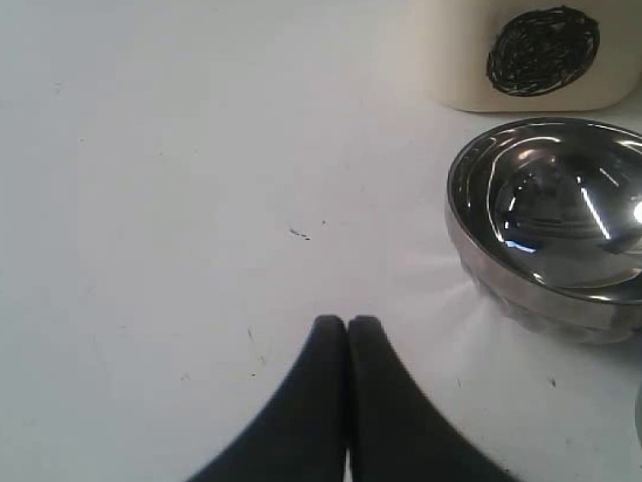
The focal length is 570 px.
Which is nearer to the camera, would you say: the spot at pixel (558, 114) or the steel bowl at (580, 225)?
the steel bowl at (580, 225)
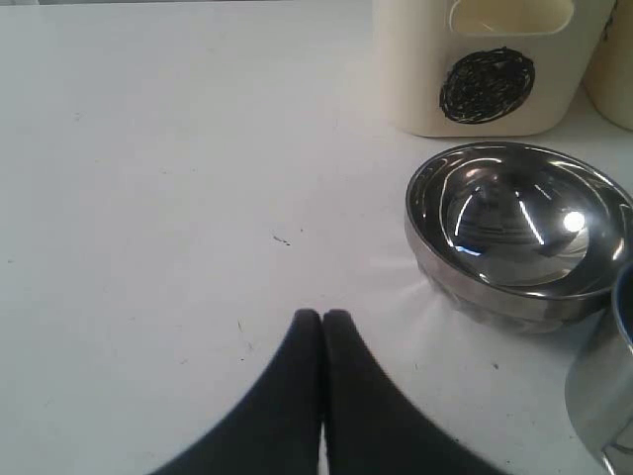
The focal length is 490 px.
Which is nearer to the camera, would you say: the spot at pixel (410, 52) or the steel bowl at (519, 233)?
the steel bowl at (519, 233)
